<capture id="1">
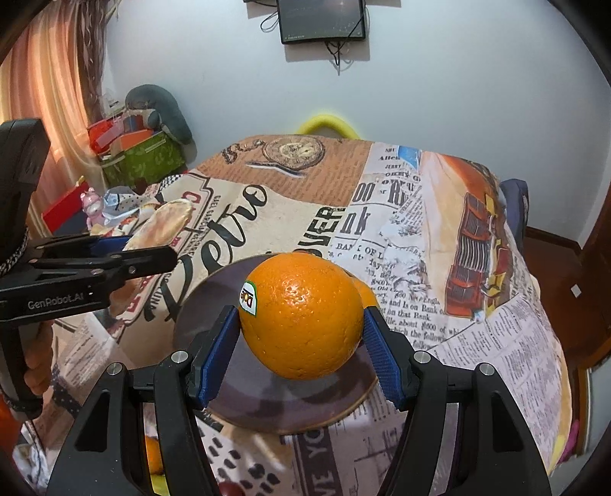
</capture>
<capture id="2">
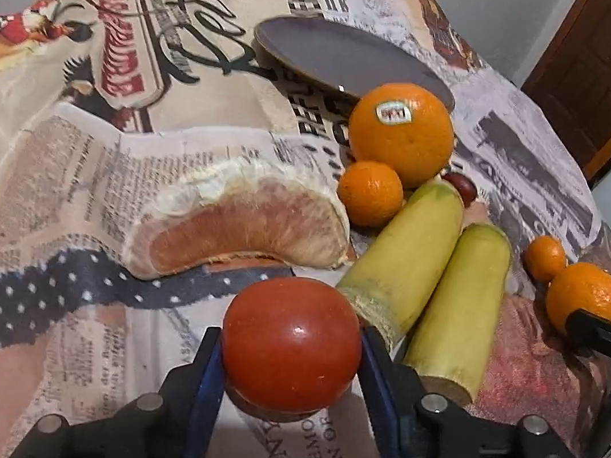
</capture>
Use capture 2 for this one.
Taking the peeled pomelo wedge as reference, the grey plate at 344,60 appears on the right side in the photo.
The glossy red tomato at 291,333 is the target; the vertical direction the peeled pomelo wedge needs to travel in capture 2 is down.
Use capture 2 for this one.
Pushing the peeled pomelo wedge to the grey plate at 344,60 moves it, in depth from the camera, farther
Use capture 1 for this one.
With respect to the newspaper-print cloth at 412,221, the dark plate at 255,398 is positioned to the left in the frame.
